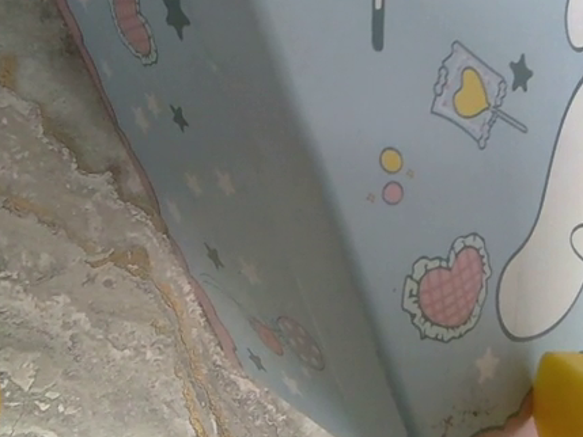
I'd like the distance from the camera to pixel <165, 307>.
135 millimeters

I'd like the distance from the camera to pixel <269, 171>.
71 millimeters

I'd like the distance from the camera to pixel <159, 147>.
103 millimeters

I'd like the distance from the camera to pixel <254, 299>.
104 millimeters

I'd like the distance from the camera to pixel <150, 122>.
100 millimeters

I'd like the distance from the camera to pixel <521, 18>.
81 millimeters

